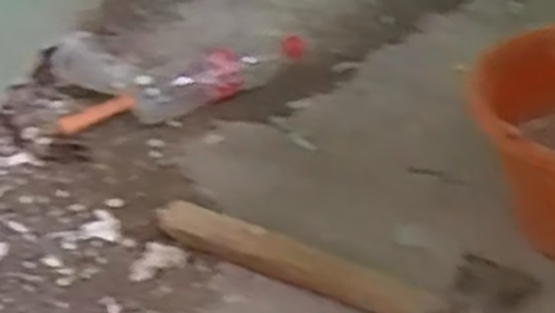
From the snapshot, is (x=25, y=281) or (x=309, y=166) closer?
(x=25, y=281)

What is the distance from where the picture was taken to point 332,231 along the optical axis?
3.236 feet

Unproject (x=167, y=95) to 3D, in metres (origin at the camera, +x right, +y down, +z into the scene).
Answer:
(-0.131, -0.072, 1.171)

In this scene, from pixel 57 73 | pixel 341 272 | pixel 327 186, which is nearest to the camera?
pixel 341 272

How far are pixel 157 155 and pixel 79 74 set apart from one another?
195mm

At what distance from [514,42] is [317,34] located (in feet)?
1.222

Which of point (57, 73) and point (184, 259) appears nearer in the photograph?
point (184, 259)

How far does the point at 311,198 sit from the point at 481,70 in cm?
22.0

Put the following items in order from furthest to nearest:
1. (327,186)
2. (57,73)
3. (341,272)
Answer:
(57,73) > (327,186) > (341,272)

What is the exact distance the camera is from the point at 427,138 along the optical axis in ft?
3.584

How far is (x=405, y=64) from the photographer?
1259 mm

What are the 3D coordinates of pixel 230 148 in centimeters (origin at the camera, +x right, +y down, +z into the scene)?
(-5.4, -0.9, 112.4)

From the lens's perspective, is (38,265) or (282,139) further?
(282,139)

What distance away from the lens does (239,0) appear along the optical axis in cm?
142.2

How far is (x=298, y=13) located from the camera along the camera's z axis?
1374 mm

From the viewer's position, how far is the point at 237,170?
109.3cm

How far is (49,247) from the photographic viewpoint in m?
1.014

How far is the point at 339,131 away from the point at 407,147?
0.304 ft

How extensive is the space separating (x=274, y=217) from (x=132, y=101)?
0.266m

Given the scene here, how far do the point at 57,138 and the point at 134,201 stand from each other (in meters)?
0.156

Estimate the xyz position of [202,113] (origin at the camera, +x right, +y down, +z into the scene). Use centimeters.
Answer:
(-9.0, -5.1, 117.8)

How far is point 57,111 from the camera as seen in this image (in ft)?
3.923

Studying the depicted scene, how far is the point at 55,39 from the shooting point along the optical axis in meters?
1.293
